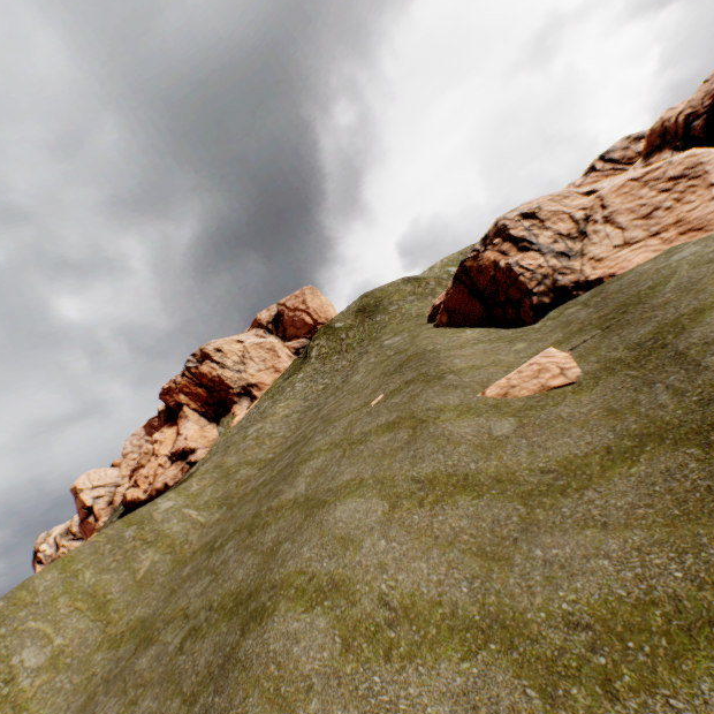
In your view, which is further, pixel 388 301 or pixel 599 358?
pixel 388 301

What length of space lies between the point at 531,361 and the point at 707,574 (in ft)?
28.5

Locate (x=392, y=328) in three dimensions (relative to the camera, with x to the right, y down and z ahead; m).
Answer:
(3.12, -2.49, 32.99)

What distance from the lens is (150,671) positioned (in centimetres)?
950

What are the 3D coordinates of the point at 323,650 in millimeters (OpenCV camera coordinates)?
(-594, 5103, 6340)

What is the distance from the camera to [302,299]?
5221 centimetres

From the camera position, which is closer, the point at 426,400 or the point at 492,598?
the point at 492,598

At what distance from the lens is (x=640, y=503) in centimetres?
589

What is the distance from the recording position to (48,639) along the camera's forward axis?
13.2 meters

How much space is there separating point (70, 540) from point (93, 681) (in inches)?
2292

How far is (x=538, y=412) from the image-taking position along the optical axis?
32.6ft

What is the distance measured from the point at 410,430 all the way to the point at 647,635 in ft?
26.7

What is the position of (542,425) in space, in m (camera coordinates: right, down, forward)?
(4.71, 1.74, 9.33)

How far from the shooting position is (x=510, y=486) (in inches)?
320

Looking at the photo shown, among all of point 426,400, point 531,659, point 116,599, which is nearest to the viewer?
point 531,659

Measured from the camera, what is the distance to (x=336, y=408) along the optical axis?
20662mm

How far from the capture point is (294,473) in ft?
48.9

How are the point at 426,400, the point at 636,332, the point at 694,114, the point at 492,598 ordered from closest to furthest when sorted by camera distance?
the point at 492,598
the point at 636,332
the point at 426,400
the point at 694,114

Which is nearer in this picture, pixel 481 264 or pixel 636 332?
pixel 636 332

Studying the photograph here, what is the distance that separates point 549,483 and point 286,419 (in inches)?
900

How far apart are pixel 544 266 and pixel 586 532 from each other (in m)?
14.8

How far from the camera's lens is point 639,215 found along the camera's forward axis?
16.1 meters

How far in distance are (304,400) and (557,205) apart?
73.4 feet
